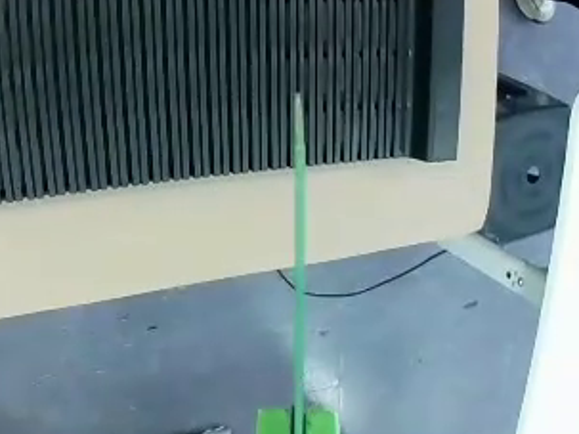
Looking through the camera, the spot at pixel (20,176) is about 46.6 centimeters away.
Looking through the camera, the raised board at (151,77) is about 48.4 centimeters away.
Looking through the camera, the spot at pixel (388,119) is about 56.3 centimeters away.
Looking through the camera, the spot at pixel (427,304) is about 183.0 centimeters away.
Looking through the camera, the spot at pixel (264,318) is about 165.4 centimeters away.
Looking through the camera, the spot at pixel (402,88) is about 56.0 centimeters away.
